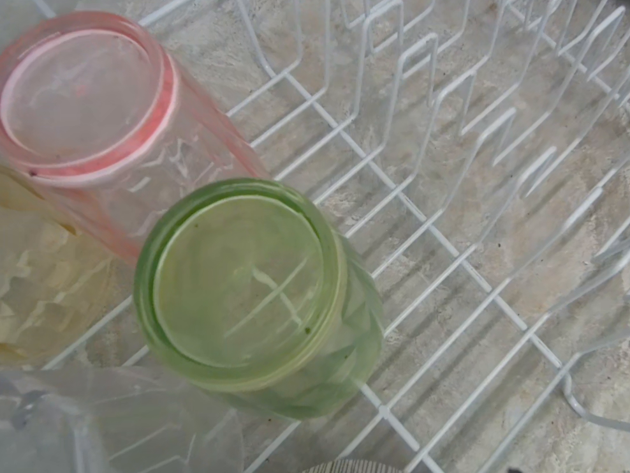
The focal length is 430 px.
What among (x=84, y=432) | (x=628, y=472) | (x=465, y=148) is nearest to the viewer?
(x=84, y=432)

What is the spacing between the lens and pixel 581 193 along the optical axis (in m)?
0.243

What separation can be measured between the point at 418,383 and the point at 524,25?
0.231 metres

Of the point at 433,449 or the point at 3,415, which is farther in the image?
the point at 433,449

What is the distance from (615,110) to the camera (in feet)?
0.844

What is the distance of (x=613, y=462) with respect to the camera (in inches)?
7.56

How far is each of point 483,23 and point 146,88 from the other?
238 mm

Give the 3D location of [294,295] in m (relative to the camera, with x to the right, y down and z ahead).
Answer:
(-0.005, 0.017, 0.138)

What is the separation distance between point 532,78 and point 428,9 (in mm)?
89

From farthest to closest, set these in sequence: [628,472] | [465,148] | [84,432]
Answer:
[465,148] > [628,472] > [84,432]

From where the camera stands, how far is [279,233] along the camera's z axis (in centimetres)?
14.5

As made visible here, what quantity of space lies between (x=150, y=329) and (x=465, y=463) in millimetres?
164

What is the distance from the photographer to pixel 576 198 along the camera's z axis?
0.242 m

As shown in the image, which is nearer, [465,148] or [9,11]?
[465,148]

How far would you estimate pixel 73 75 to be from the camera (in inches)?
7.04

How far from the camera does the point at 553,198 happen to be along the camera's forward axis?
0.803ft

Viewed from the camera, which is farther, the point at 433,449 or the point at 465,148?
the point at 465,148

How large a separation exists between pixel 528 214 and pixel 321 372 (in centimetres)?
17.1

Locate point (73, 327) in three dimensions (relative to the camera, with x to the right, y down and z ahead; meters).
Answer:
(-0.120, 0.045, 0.259)

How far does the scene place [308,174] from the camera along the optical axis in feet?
0.913

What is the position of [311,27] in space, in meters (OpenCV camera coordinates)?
(0.001, -0.138, 0.318)

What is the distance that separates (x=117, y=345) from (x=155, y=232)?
0.140m

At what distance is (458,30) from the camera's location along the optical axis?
11.71 inches
